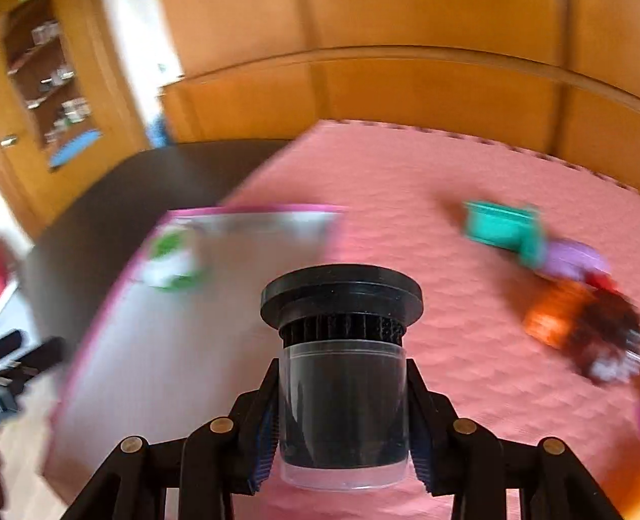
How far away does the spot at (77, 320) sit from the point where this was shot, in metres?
0.31 metres
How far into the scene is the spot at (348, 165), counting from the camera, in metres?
0.38 metres
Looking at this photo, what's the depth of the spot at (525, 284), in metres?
0.21 metres
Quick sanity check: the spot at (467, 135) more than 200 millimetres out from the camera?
Yes
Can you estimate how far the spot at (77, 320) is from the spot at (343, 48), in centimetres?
54 centimetres
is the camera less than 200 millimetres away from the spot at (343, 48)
No
